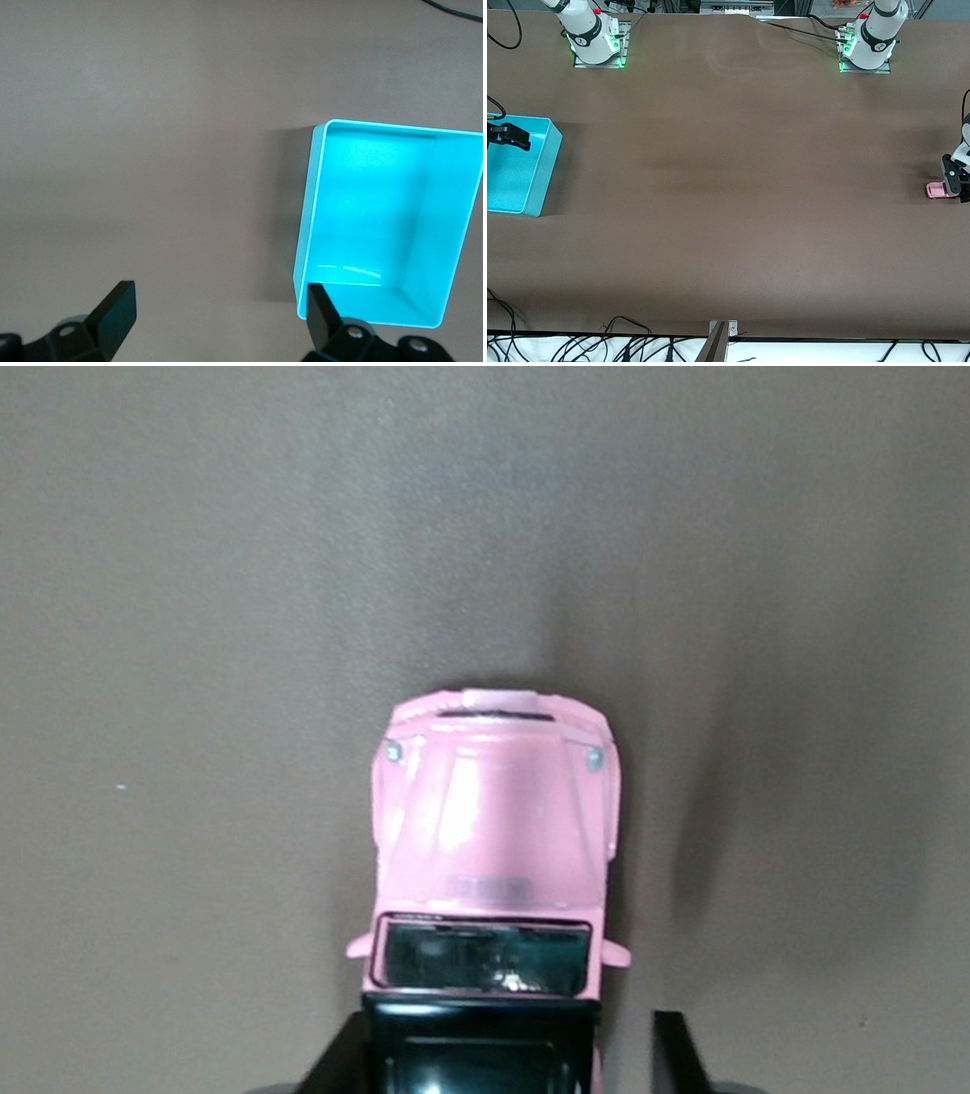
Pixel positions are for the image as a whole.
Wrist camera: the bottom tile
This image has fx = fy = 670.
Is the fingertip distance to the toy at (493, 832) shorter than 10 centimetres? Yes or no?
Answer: Yes.
